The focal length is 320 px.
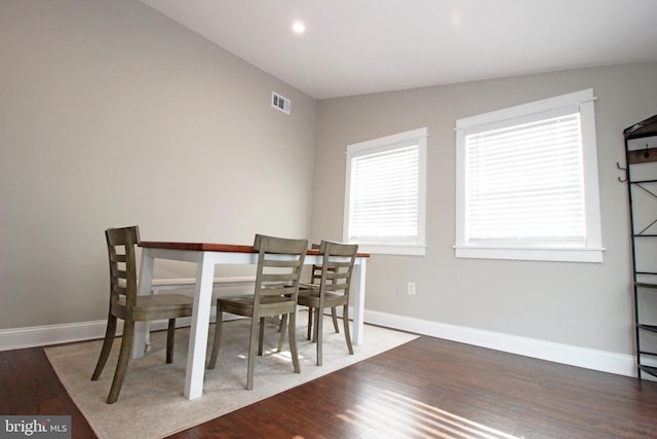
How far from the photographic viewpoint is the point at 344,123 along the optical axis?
14.7ft

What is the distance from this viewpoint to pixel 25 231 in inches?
91.8

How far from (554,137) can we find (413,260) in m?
1.74

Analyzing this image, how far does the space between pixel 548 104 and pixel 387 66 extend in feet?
5.10

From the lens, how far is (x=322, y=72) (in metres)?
3.83

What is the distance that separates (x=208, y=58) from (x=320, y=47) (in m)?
1.23

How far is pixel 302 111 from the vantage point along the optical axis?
15.1 feet

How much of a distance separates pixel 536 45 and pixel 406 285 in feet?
8.14

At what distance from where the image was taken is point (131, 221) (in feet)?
9.35

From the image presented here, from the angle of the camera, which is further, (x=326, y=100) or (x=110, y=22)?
(x=326, y=100)

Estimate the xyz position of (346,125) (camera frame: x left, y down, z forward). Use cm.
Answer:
(-25, -129, 445)

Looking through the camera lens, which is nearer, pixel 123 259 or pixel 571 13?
pixel 123 259

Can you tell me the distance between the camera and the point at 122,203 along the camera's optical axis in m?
2.80

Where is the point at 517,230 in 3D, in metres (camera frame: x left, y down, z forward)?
(-1.75, 0.10, 2.99)

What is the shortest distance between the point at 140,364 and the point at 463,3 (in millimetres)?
3371

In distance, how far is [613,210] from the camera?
2.52 meters

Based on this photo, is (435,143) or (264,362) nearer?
(264,362)

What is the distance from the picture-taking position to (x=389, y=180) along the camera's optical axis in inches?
156

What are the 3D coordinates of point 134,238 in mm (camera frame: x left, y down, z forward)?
(977, 93, 1629)

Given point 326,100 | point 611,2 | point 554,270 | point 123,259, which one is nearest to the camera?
point 123,259

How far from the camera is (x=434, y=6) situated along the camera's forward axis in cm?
244

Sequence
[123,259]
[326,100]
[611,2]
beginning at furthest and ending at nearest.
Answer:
[326,100]
[611,2]
[123,259]

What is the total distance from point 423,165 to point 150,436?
129 inches
